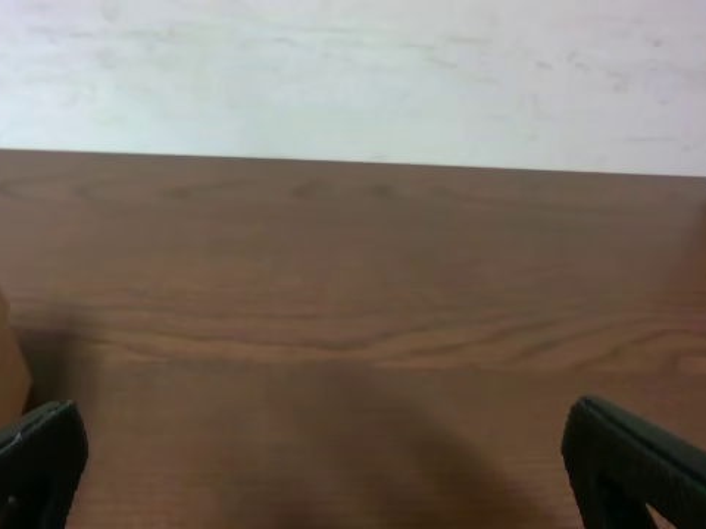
The camera is separated from the point at 93,290 by 14.3 inches.
Between the point at 286,391 and the point at 262,115, the distance is 14.6 inches.
The 3D distance between the point at 275,90 and the point at 275,72 comes to 0.8 inches.
In camera coordinates, the point at 275,72 has a depth of 21.1 inches.
